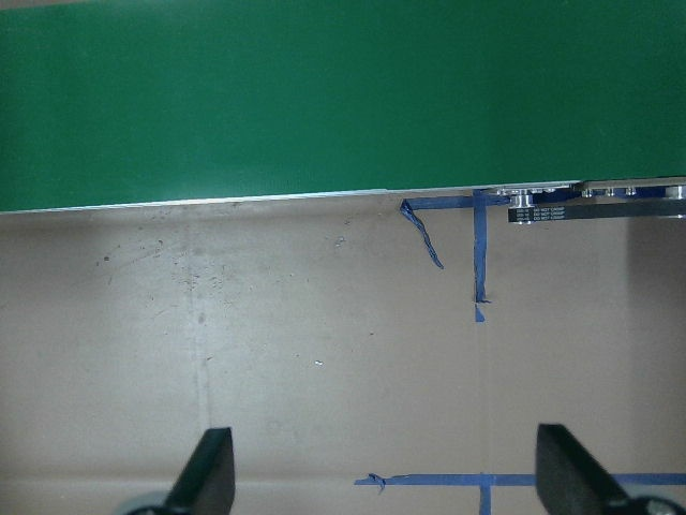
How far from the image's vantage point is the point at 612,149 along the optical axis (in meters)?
0.331

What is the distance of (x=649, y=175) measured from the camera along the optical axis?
32.8cm

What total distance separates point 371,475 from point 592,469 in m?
0.358

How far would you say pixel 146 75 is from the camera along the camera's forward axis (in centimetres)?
36.0

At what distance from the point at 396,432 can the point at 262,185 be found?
24.5cm

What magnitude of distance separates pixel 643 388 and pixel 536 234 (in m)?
0.158

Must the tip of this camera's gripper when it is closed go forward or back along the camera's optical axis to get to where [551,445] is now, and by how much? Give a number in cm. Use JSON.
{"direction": "back", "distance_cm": 2.6}

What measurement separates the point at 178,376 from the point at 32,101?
252 mm

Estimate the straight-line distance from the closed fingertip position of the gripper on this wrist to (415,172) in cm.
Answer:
22.1

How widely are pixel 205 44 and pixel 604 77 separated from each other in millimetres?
274

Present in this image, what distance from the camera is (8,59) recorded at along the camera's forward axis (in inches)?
14.61

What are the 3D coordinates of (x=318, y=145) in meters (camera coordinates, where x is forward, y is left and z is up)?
(0.350, 0.019, 0.079)

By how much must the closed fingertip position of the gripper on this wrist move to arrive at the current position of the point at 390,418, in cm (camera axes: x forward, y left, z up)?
(27.7, -2.8, -8.4)

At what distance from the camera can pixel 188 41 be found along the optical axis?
35.5 cm

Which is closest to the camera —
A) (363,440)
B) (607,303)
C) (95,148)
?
(95,148)

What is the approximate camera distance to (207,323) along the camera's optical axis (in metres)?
0.446

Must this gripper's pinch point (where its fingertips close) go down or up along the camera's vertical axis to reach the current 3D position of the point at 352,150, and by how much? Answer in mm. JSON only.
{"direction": "up", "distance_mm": 132}

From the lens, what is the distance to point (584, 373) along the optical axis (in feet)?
1.373

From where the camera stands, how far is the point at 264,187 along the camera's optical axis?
354 millimetres

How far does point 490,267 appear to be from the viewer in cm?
41.9

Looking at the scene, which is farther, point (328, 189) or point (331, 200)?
point (331, 200)

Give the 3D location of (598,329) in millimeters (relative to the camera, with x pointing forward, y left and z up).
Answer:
(415, -211, -60)

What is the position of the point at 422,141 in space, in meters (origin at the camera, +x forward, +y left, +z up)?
(0.344, -0.053, 0.080)

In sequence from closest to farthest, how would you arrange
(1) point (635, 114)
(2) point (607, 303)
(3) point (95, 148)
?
(1) point (635, 114), (3) point (95, 148), (2) point (607, 303)

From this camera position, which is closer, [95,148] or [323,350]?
[95,148]

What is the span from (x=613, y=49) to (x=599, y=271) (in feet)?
0.569

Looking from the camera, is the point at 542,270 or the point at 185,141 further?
the point at 542,270
